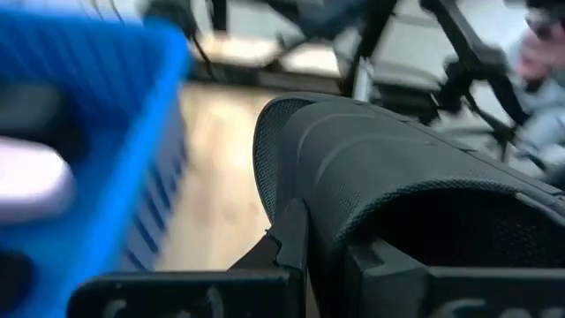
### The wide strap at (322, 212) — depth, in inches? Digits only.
3

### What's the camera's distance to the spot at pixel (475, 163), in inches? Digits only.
3

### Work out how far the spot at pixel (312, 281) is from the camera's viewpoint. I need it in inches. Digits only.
4

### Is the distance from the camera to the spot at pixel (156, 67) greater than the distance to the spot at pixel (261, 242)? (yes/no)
Yes

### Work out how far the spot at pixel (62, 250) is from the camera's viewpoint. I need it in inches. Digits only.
14

